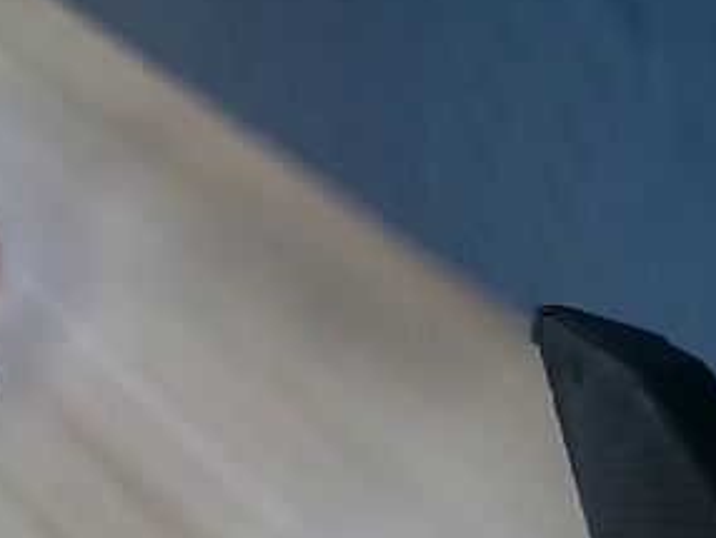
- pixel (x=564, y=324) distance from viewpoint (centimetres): 12.7
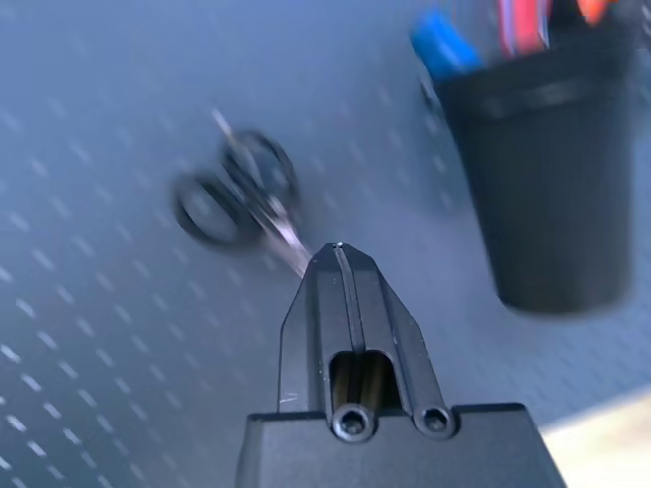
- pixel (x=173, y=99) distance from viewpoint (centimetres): 20.6
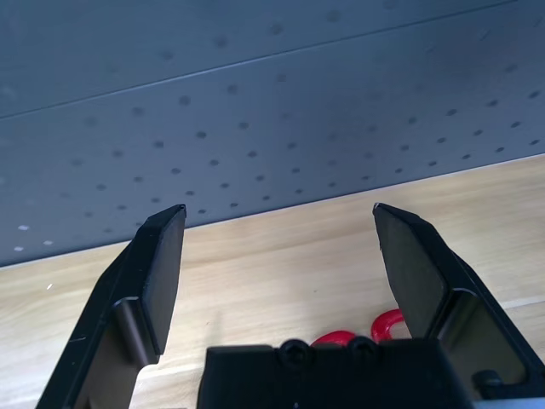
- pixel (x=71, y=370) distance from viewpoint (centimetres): 6.2
